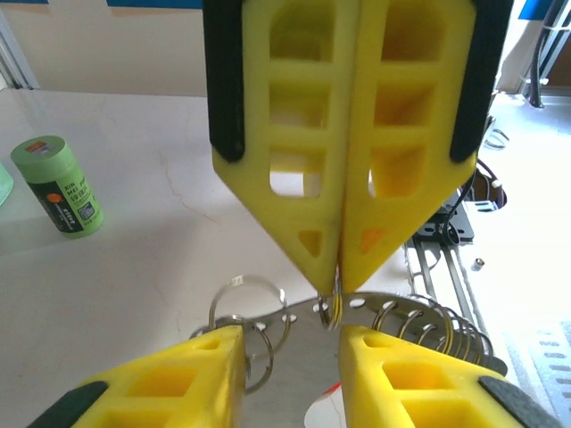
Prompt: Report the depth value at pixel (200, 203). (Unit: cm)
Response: 44.4 centimetres

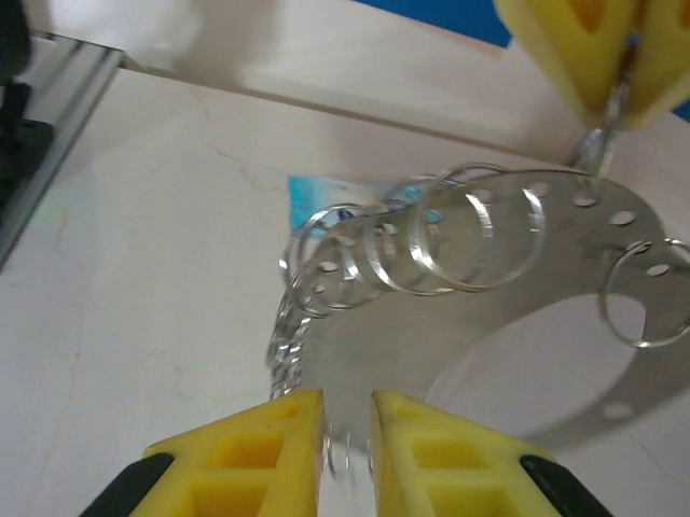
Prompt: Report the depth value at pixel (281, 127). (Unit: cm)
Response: 48.7 centimetres

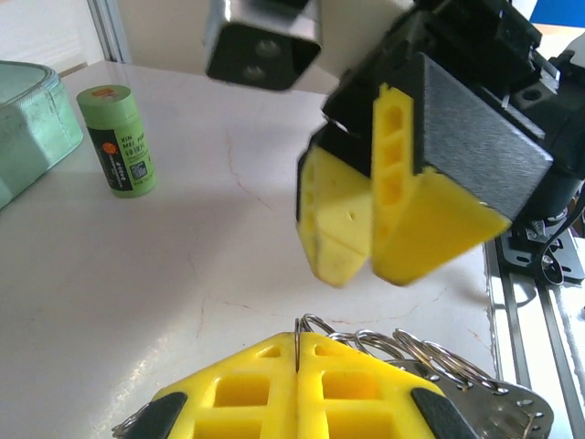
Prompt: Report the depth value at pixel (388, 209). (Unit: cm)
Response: 11.0 centimetres

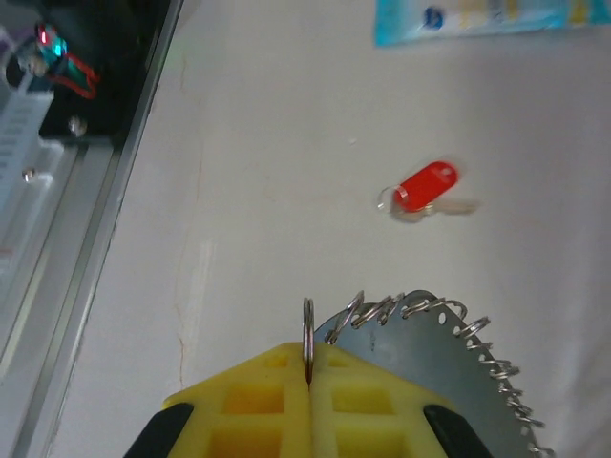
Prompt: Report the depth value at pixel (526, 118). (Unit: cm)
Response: 26.8 centimetres

